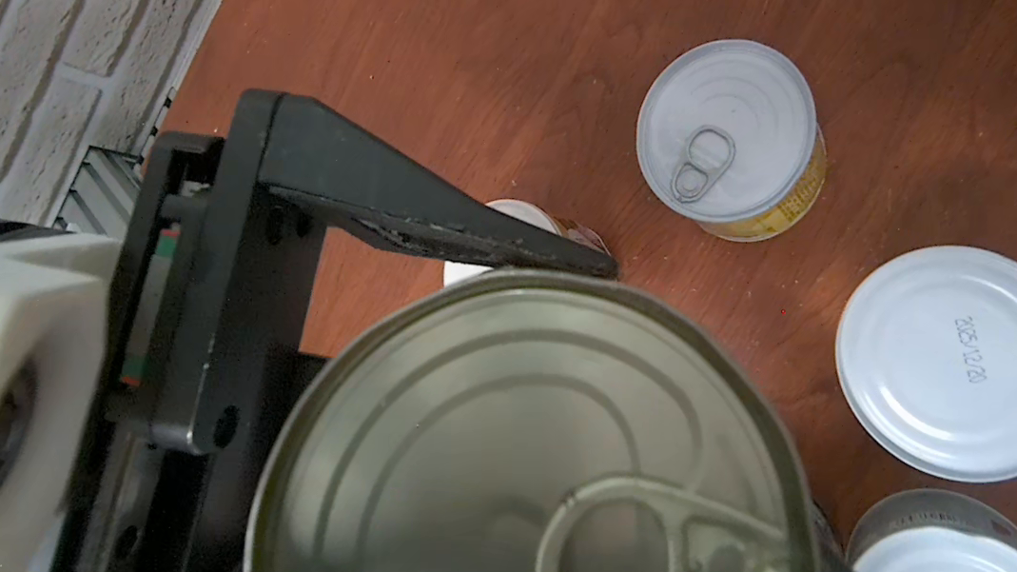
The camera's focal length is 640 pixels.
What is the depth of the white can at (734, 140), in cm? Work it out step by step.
Physical span: about 7.5 cm
Edges: (639, 164), (816, 121)
Apparent span = sqrt((816 - 639)^2 + (164 - 121)^2) = 182 px
Depth = focal length * physical span / apparent span = 640 * 7.5 / 182 = 26.4 cm
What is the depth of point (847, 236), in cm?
30.1
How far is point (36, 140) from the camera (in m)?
0.585
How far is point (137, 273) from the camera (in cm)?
13.0
